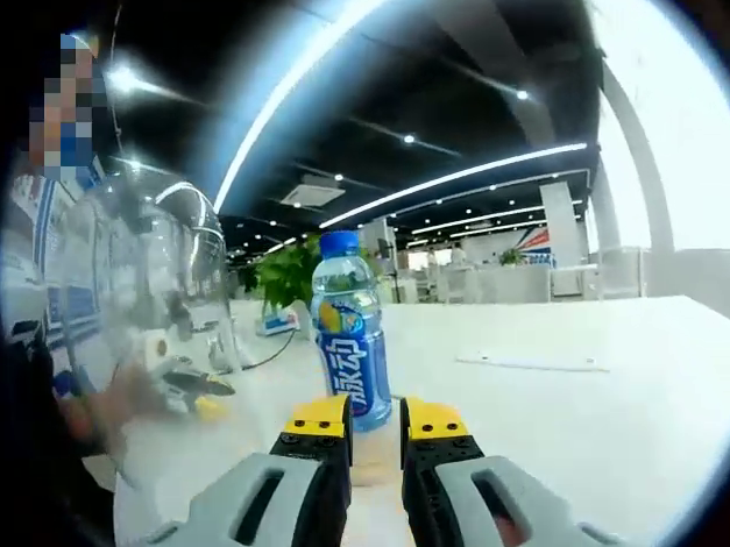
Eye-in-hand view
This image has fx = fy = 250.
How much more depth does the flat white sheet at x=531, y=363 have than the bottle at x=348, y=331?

0.12 m

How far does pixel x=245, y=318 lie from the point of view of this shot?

1.36 m

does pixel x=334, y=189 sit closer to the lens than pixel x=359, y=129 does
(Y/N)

N

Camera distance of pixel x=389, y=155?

3.35 m

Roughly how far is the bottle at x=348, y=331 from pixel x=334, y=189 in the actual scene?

4.19 m

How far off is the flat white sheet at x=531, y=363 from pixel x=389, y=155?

3.57 m

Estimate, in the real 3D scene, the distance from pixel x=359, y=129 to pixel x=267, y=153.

1.31 m

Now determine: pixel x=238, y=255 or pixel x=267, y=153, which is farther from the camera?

Pixel x=238, y=255

